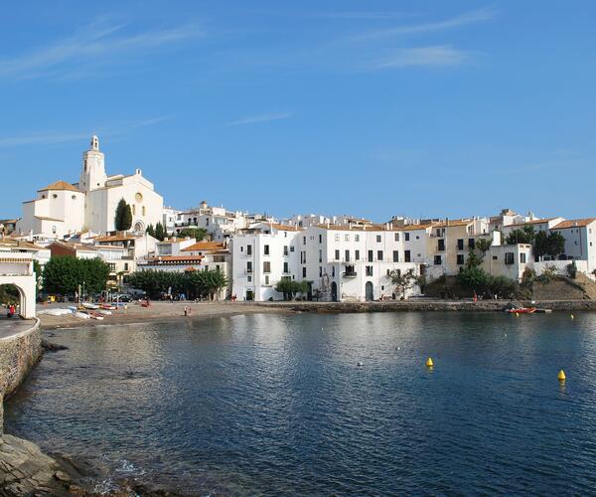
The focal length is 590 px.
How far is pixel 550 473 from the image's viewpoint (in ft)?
57.6

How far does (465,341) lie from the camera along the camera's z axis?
45.5 m

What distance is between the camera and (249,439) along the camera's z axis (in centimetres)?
2089

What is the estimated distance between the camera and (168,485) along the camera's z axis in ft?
54.7

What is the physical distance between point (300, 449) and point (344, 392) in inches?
326

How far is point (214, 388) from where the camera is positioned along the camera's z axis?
28875mm

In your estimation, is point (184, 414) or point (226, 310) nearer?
point (184, 414)

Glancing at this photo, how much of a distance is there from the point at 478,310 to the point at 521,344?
104ft

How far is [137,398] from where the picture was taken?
87.5 feet

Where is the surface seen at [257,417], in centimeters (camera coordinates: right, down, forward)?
(-161, 679, 2359)

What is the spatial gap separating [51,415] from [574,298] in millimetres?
71382

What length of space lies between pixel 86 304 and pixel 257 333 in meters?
26.1

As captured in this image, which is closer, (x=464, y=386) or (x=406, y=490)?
(x=406, y=490)

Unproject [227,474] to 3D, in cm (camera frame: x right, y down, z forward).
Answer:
(-210, 677, 1762)

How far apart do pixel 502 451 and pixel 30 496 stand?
564 inches

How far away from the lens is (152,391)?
92.2ft

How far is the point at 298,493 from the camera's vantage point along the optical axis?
16266mm

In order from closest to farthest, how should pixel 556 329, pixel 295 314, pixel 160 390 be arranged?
1. pixel 160 390
2. pixel 556 329
3. pixel 295 314

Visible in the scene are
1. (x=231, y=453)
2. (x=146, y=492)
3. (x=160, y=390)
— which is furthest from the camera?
(x=160, y=390)

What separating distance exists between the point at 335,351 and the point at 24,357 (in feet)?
64.1

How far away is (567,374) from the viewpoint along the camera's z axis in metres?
31.5

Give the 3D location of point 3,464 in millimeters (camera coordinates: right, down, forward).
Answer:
(-8244, 6047, 16469)

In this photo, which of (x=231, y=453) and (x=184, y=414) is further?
(x=184, y=414)
